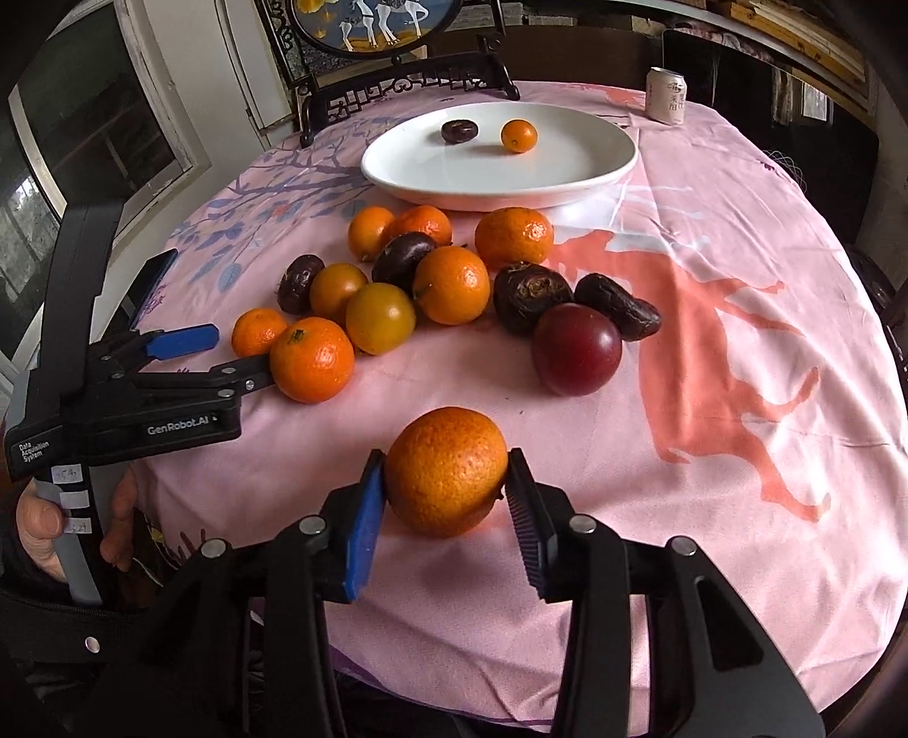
- gripper aperture needed for the orange at <446, 467>?
a: 37 mm
b: 63 mm
- a
- depth from camera for the dark round fruit at <525, 290>
a: 343 mm
b: 166 mm
- b
- What's the distance between the can at <663, 111> and the white plate at <581, 152>?
a: 127 mm
b: 518 mm
c: 256 mm
- c
